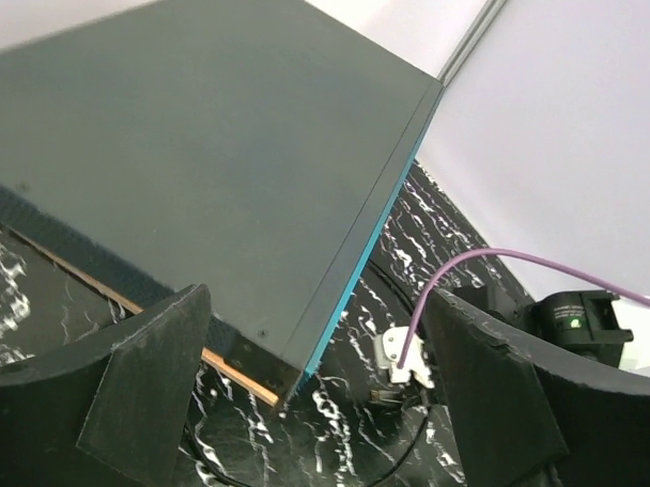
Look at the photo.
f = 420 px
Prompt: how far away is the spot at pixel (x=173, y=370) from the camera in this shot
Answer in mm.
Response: 112 millimetres

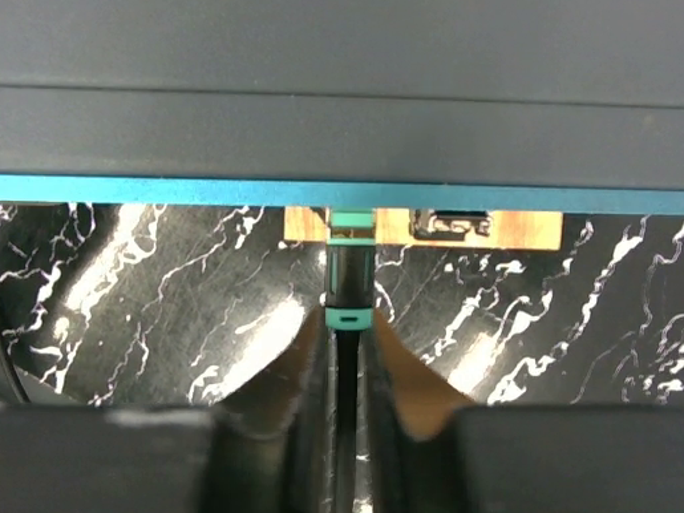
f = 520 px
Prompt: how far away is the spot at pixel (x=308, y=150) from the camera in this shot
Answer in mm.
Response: 95 millimetres

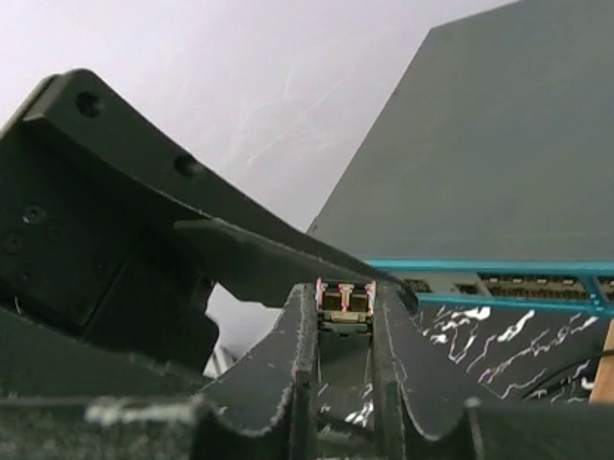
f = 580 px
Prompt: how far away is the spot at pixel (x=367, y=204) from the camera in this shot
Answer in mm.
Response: 408 millimetres

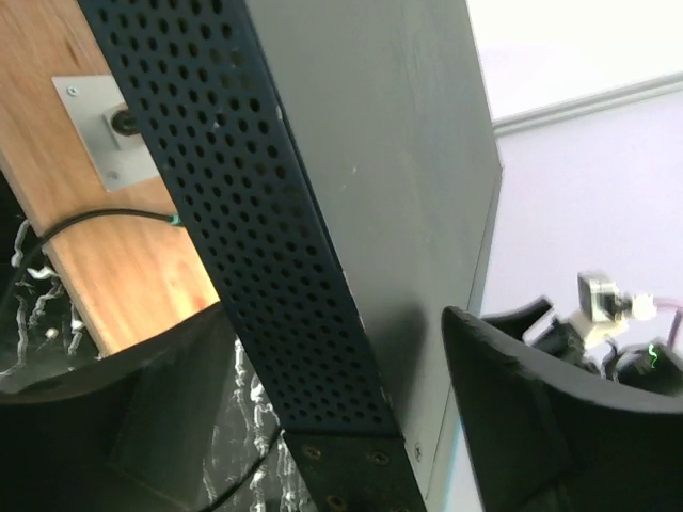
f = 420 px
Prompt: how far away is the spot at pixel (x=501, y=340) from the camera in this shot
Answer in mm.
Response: 107 millimetres

